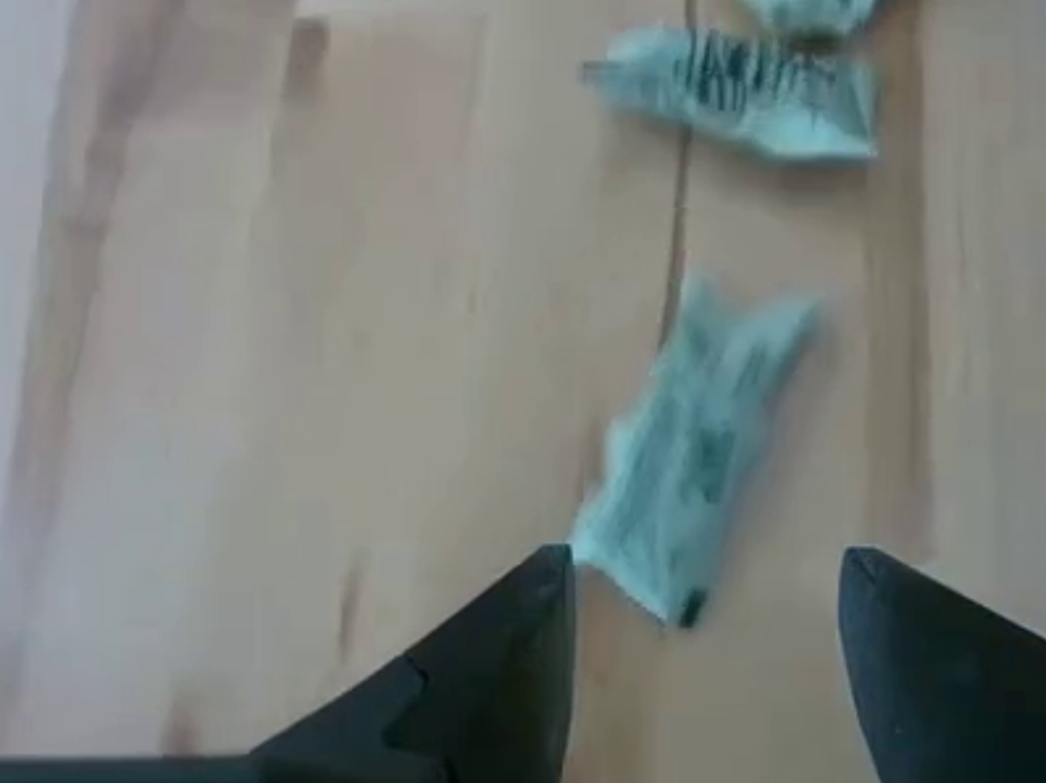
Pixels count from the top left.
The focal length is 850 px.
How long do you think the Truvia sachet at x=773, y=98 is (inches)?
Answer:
2.0
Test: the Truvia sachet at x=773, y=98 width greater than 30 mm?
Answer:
No.
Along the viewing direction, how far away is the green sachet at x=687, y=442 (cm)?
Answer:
13.7
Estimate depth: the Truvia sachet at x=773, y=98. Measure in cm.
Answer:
15.1
